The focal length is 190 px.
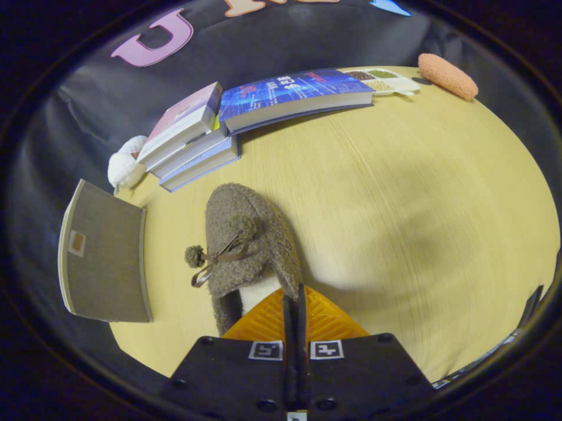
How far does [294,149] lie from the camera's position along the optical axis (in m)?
0.272

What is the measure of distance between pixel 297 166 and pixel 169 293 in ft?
0.983

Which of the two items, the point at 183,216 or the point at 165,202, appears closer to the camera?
the point at 183,216

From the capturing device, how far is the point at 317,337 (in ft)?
0.245

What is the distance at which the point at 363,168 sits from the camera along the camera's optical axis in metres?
0.221

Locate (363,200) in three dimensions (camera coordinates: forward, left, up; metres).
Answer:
(0.204, -0.093, 0.014)

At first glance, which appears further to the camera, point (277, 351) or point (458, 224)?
point (458, 224)

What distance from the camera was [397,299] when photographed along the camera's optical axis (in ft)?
0.481

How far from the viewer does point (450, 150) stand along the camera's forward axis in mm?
186

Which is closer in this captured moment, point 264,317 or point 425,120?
point 264,317

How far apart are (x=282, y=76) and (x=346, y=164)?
0.309 meters

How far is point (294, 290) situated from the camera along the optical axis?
12.8 centimetres

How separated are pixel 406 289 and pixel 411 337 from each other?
0.069m

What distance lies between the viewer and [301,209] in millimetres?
226

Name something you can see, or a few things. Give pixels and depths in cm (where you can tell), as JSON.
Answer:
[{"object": "orange sponge", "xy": [447, 76]}, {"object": "blue book", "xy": [292, 93], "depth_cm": 26.6}, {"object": "brown fuzzy slipper", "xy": [245, 234], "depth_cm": 16.4}, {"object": "grey fabric storage box", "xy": [105, 257]}, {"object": "divided dish", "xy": [389, 82]}, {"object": "wooden table", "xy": [415, 204], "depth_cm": 17.8}]

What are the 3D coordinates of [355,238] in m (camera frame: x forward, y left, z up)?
(0.190, -0.078, -0.033)

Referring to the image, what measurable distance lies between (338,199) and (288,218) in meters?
0.064

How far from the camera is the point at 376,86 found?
10.95 inches
